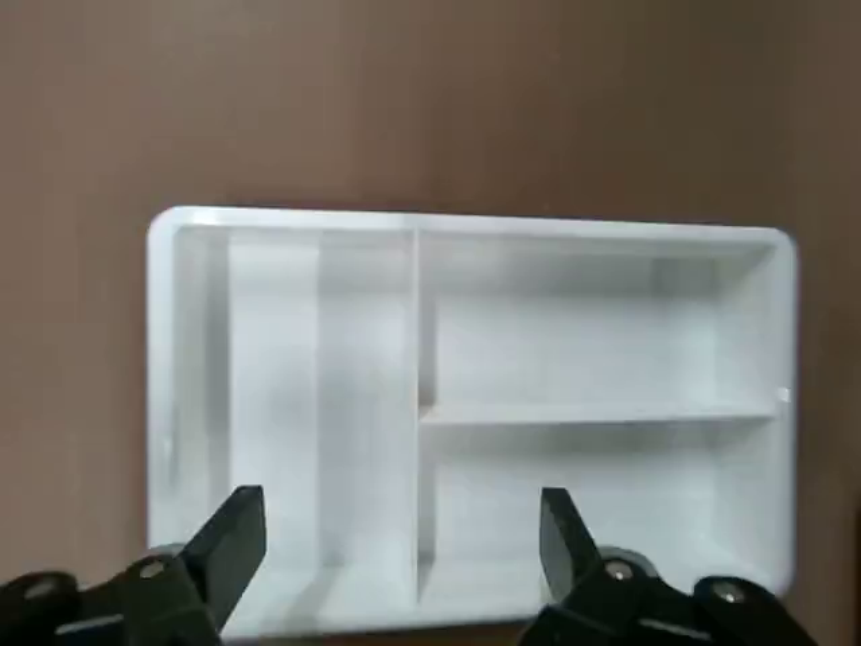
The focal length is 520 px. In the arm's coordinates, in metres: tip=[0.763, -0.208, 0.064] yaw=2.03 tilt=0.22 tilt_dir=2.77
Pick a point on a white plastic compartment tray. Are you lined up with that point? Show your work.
White plastic compartment tray: pixel (405, 370)
Going straight down, the gripper lands at: (391, 457)
Error right in the picture ≈ 0.006 m
Error up in the picture ≈ 0.035 m
Picture right, in the arm's axes = (cos(yaw), sin(yaw)) = (cos(2.03), sin(2.03)) = (-0.443, 0.896)
Picture up, in the arm's axes = (-sin(yaw), cos(yaw)) = (-0.896, -0.443)
Move = error right · picture right + error up · picture up = 0.006 · (-0.443, 0.896) + 0.035 · (-0.896, -0.443) = (-0.034, -0.010) m
New position = tip + move = (0.763, -0.208) + (-0.034, -0.010) = (0.729, -0.218) m
Distance to move = √((-0.034)² + (-0.010)²) = 0.035 m
Lined up (within 0.02 m)? 0.035 ≥ 0.02, so no
